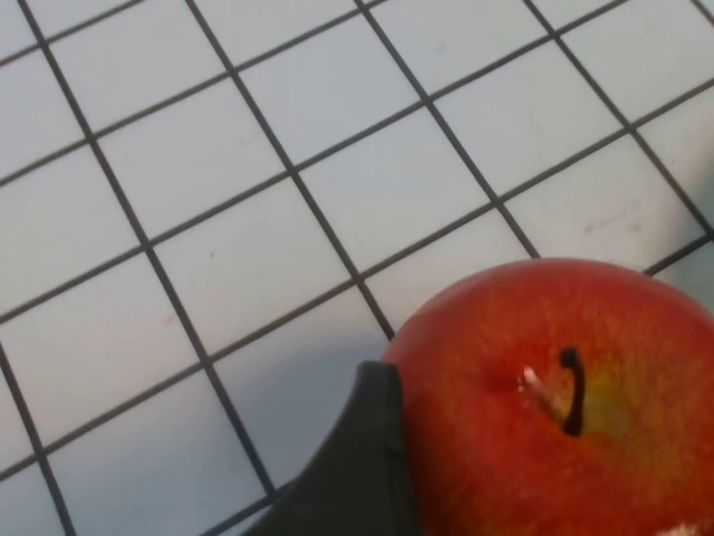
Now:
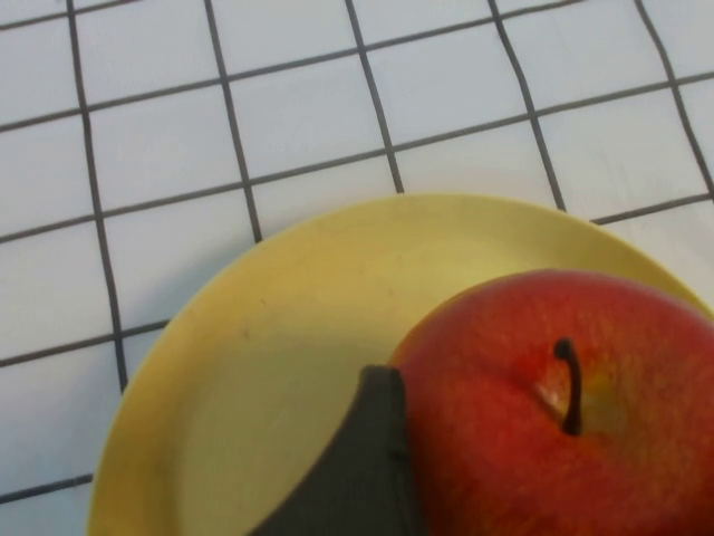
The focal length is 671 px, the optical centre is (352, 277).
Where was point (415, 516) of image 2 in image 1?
on the gripper
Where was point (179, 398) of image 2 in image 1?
out of view
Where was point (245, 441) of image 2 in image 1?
out of view
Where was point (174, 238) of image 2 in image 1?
out of view
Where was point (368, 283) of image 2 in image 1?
out of view
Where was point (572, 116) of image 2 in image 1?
out of view
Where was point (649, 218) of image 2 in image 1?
out of view
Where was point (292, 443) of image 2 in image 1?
out of view
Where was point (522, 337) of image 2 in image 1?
moved
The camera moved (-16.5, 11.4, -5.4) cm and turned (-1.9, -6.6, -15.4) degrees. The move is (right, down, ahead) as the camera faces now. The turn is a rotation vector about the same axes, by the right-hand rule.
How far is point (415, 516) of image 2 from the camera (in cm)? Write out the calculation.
Same point in image 1: it moves with the camera, so can't triangulate
Estimated depth ≈ 6.8 cm
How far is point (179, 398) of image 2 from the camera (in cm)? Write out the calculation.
Same point in image 1: out of view, so can't triangulate
Estimated depth ≈ 20.2 cm
